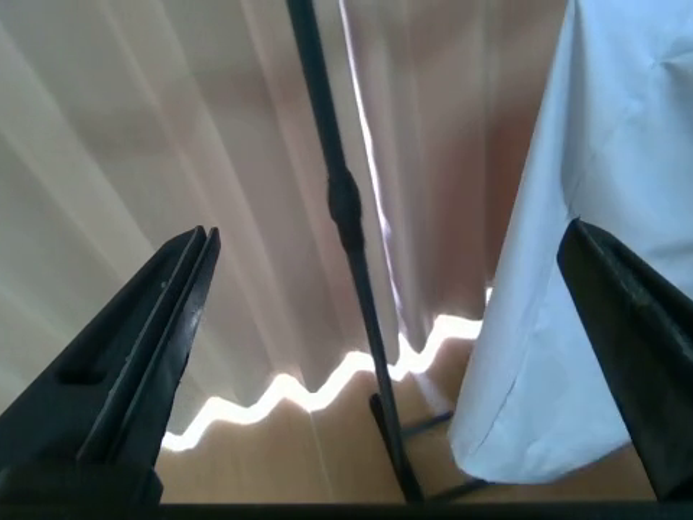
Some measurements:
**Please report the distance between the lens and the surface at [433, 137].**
Its depth is about 78.3 centimetres.

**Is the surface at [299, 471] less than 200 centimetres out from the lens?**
yep

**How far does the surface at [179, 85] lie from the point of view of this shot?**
I'd say 62.7 centimetres.

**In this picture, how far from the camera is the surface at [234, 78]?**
Roughly 65.4 centimetres.

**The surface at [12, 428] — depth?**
Approximately 9.5 centimetres.

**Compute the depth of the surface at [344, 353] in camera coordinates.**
Approximately 118.3 centimetres.

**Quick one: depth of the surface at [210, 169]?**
73.6 centimetres from the camera.

